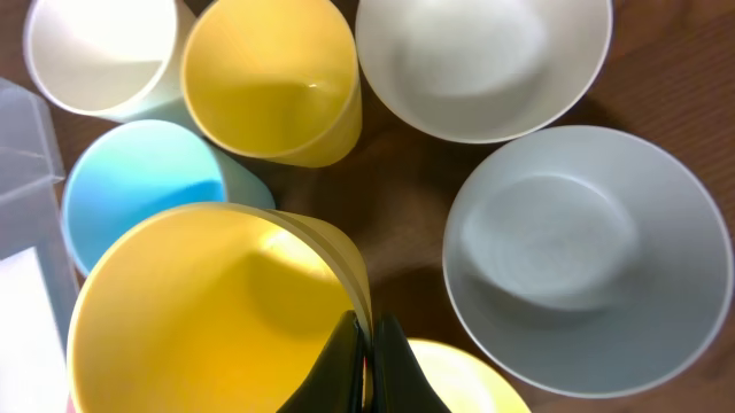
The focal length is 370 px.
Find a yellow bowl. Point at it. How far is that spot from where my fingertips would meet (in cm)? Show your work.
Where the fingertips would meet: pixel (363, 341), depth ≈ 9.5 cm
Yellow bowl: pixel (221, 290), depth ≈ 13.8 cm
Forward = object depth - fingertip depth = 13.8 - 9.5 = 4.3 cm
Right of the fingertips ≈ -5.3 cm
Down from the fingertips ≈ -0.3 cm
Distance = √(forward² + right² + down²) = √(4.3² + (-5.3)² + (-0.3)²) = 6.8 cm
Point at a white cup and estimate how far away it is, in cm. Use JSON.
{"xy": [103, 45], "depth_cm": 19.5}
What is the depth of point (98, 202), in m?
0.171
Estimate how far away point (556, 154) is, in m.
0.186
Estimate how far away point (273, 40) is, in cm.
18.7
